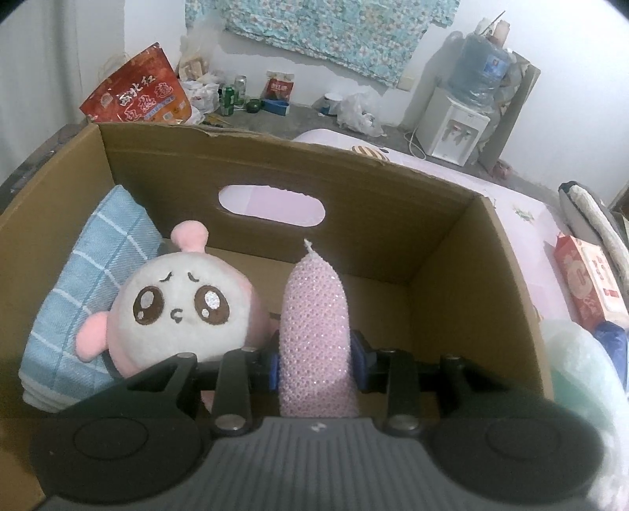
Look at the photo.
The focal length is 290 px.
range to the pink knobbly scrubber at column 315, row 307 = 12.8 cm.
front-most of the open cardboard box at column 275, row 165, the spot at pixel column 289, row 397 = The spot at pixel column 289, row 397.
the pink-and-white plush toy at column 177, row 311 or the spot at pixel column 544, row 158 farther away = The spot at pixel column 544, row 158.
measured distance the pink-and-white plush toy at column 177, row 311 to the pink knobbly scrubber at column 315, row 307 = 6.8 cm.
